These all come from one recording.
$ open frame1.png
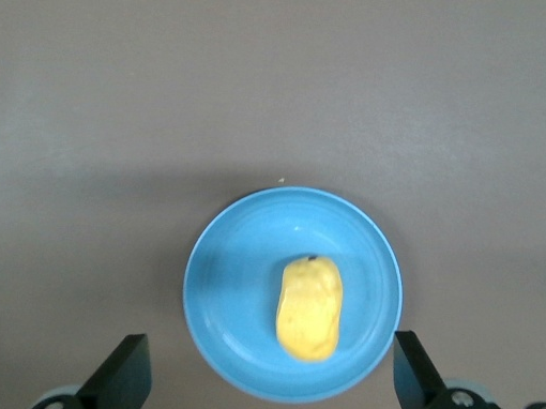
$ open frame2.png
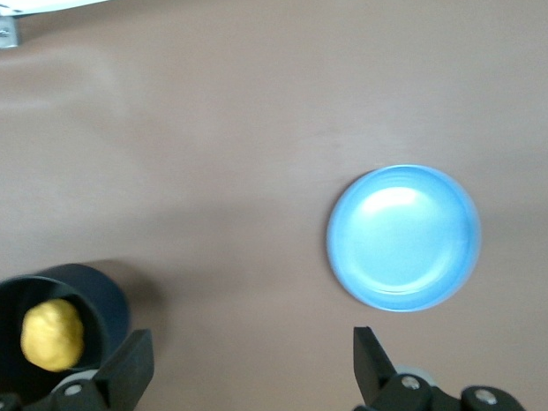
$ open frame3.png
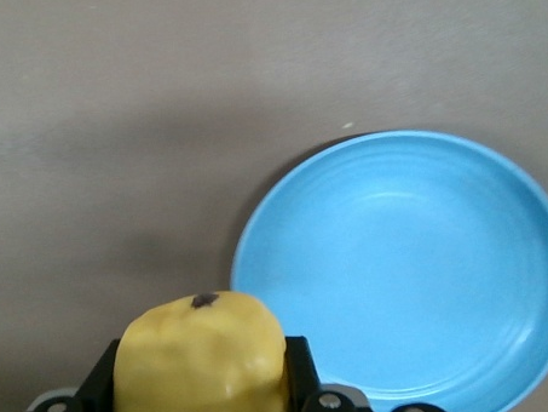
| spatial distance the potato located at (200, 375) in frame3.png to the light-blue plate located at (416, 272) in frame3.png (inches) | 8 |
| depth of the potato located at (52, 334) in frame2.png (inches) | 17 |
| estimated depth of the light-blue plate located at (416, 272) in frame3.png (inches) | 12 |
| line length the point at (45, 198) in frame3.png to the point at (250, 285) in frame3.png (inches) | 6 |
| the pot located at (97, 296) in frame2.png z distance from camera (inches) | 16 |
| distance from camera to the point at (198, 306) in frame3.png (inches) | 5 |
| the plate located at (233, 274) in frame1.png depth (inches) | 16 |
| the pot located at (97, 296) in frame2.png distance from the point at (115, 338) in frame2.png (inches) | 2 |
